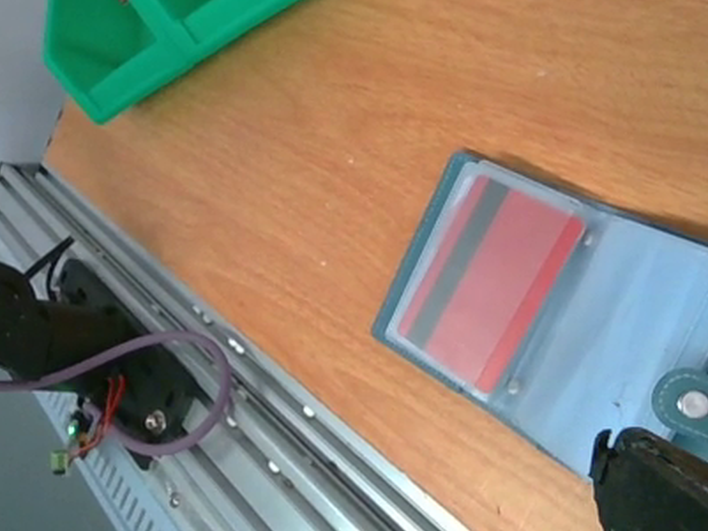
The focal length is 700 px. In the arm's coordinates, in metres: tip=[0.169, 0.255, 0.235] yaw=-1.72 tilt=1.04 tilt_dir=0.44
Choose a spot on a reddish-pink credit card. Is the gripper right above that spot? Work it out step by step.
Reddish-pink credit card: at (507, 246)
Spot straight below the gripper: (705, 464)
Offset right in the picture ≈ -0.057 m
Offset up in the picture ≈ 0.092 m
Picture right, in the arm's axes = (cos(yaw), sin(yaw)) = (cos(-1.72), sin(-1.72)) = (-0.149, -0.989)
Picture up, in the arm's axes = (-sin(yaw), cos(yaw)) = (0.989, -0.149)
Move = offset right · picture right + offset up · picture up = -0.057 · (-0.149, -0.989) + 0.092 · (0.989, -0.149) = (0.099, 0.043) m
New position = tip + move = (0.169, 0.255) + (0.099, 0.043) = (0.268, 0.298) m
Length of the move = √(0.099² + 0.043²) = 0.108 m
Lined up (within 0.02 m)? 0.108 ≥ 0.02, so no
